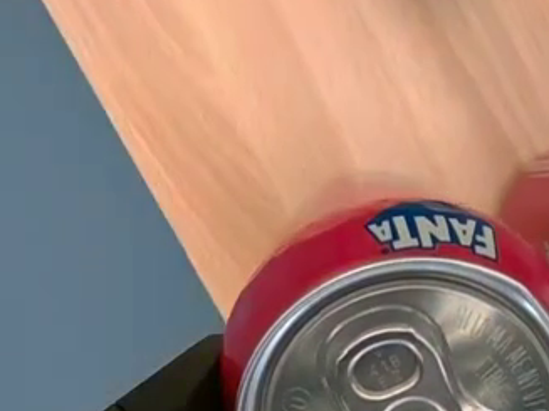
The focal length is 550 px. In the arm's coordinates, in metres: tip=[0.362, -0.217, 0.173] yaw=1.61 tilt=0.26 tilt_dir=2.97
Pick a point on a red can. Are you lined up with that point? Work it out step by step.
Red can: at (410, 390)
Spot straight below the gripper: (406, 372)
Gap right in the picture ≈ -0.004 m
Gap up in the picture ≈ 0.005 m (measured parallel to the ground, though from here the point appears below the landing spot)
Picture right, in the arm's axes = (cos(yaw), sin(yaw)) = (cos(1.61), sin(1.61)) = (-0.039, 0.999)
Picture up, in the arm's axes = (-sin(yaw), cos(yaw)) = (-0.999, -0.039)
Move = gap right × picture right + gap up × picture up = -0.004 × (-0.039, 0.999) + 0.005 × (-0.999, -0.039) = (-0.005, -0.004) m
New position = tip + move = (0.362, -0.217) + (-0.005, -0.004) = (0.357, -0.221) m
Distance to move = √((-0.005)² + (-0.004)²) = 0.006 m
Lined up (within 0.02 m)? 0.006 < 0.02, so yes
